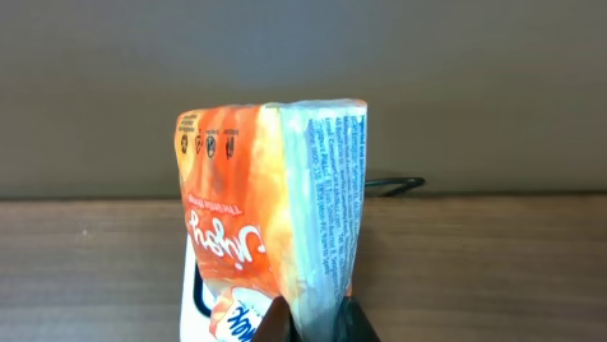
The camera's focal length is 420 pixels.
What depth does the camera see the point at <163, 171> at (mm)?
Roughly 378 mm.
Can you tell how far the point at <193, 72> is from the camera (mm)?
287 mm from the camera.
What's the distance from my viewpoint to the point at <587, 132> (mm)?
Somewhere near 323 mm.
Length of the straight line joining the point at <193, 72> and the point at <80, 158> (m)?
~0.149 m
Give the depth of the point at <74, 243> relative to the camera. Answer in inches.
14.3 in from the camera.
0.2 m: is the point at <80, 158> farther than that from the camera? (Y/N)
Y
